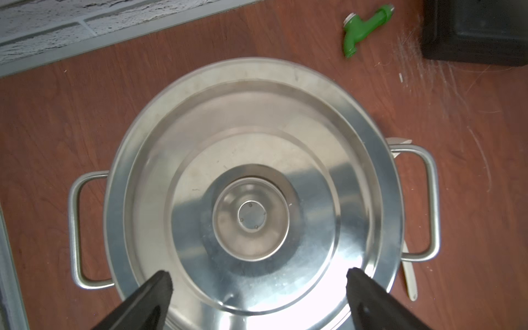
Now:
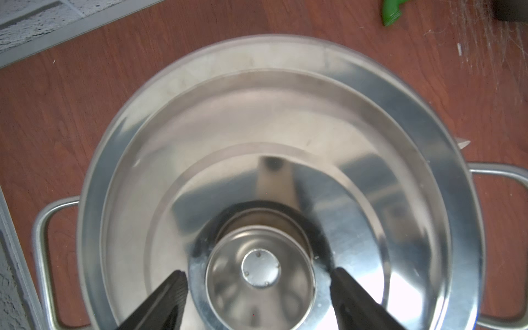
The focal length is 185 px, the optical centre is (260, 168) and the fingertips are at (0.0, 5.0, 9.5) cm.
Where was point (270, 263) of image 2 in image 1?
[258, 211]
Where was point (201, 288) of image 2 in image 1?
[208, 230]
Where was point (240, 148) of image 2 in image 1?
[239, 129]
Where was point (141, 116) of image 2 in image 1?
[165, 108]
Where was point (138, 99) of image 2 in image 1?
[162, 96]
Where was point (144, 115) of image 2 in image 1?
[167, 107]
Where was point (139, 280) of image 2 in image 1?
[158, 227]
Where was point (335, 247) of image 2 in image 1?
[303, 196]
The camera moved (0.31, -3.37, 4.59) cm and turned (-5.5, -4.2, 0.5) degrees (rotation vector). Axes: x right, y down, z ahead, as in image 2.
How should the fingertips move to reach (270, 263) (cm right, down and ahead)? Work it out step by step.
Same point in image 1: (258, 211)
Lens distortion: small
With the camera's turn undone = (258, 211) rotated by (5.5, 4.2, -0.5) degrees = (272, 193)
Disparity in y = 193 − 263 = -70 px
Pixels from centre = 193 − 168 = 25 px
Depth = (focal length × move down − pixels from centre × move ahead) ÷ disparity = (185 × (-3.37) − 25 × 4.59) ÷ (-70) = (-623.45 − 114.75) ÷ (-70) = -738.2 ÷ (-70) = 10.5 cm
Right of the camera ≈ 0.5 cm
Down from the camera ≈ 5.0 cm
Offset = (right, down, depth) − fingertips = (0.5, 5.0, 10.5) − (0.0, 5.0, 9.5) = (0.5, 0.0, 1.0) cm
Between the fingers? maybe
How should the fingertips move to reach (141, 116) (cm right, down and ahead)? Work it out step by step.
Same point in image 1: (165, 108)
Lens distortion: small
With the camera's turn undone = (165, 108) rotated by (5.5, 4.2, -0.5) degrees = (178, 91)
Disparity in x = 178 − 141 = 37 px
Pixels from centre = 178 − 260 = -82 px
Depth = (focal length × move right − pixels from centre × move ahead) ÷ disparity = (185 × 0.31 − (-82) × 4.59) ÷ 37 = (57.35 − (-376.38)) ÷ 37 = 433.73 ÷ 37 = 11.7 cm
Right of the camera ≈ -7.5 cm
Down from the camera ≈ -3.1 cm
Offset = (right, down, depth) − fingertips = (-7.5, -3.1, 11.7) − (0.0, 5.0, 9.5) = (-7.5, -8.1, 2.2) cm
Between the fingers? no
